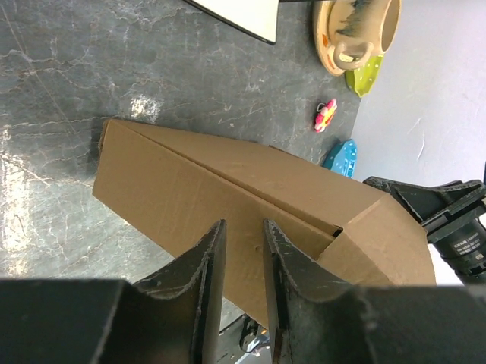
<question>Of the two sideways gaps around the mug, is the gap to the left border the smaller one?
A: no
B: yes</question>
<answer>A</answer>
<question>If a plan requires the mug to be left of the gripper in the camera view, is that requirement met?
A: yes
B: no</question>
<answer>B</answer>
